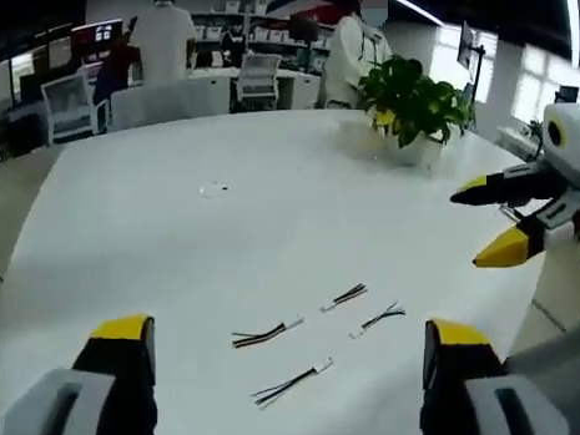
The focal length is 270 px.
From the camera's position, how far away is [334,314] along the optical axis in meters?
0.338

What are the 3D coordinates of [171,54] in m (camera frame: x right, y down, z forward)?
(-1.103, -1.474, 1.898)

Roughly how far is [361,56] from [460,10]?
5205mm

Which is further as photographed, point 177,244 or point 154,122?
point 154,122

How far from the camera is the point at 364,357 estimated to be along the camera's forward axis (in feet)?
0.936

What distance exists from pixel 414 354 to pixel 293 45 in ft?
19.553

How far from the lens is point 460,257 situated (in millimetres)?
442

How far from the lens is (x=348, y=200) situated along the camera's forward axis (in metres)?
0.579

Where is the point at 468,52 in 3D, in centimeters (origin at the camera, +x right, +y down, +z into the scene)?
(153.3, -137.8, 153.3)

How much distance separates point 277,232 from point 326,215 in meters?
0.115

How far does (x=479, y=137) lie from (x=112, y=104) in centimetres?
214.4

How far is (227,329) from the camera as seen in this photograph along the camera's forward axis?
304 millimetres

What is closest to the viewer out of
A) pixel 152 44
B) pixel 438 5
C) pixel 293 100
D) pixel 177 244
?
pixel 177 244

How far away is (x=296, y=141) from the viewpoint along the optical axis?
85.5cm

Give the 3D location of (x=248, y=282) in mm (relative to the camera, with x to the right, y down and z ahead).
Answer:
(-59, 94, 370)

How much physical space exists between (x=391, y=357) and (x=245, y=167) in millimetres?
543

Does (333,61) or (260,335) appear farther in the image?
(333,61)

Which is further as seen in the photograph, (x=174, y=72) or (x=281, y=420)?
(x=174, y=72)

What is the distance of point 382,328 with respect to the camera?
32.0 centimetres

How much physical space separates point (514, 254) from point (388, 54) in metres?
1.810

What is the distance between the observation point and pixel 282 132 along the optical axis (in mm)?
917

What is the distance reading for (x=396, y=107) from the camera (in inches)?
26.61

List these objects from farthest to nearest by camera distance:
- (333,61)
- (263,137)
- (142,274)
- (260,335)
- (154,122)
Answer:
(333,61) → (154,122) → (263,137) → (142,274) → (260,335)
